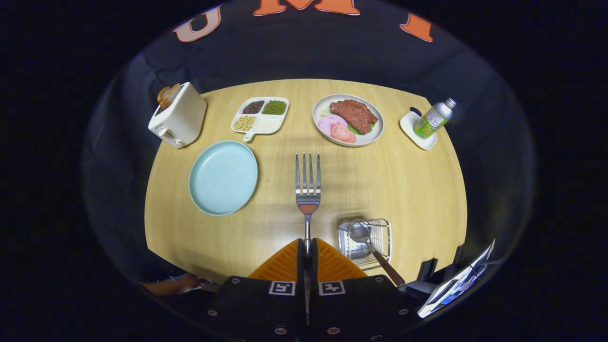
Q1. At which pixel can you see a steel fork, and how far away, in centimetres?
A1. 308,200, 16.0 centimetres

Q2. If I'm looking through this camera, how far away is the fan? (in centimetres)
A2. I don't see a fan.

Q3. At which pixel can you see a bottle, and how far away, in centimetres?
A3. 433,118, 29.8 centimetres

Q4. How far away does the light blue plate sit from the point where this was shot? (in centimetres)
A4. 35.2 centimetres

